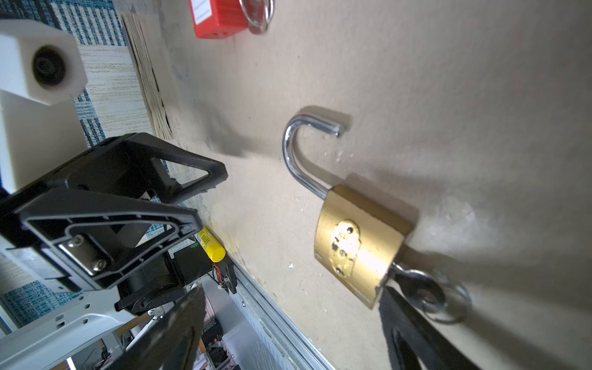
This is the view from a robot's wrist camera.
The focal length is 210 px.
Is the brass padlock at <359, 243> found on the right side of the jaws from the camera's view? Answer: yes
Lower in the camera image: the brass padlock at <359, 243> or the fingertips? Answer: In the camera image, the fingertips appear lower than the brass padlock at <359, 243>.
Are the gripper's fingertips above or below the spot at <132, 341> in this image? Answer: The gripper's fingertips appear above the spot at <132, 341> in the image.
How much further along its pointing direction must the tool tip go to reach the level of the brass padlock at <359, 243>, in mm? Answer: About 7 mm along the axis.
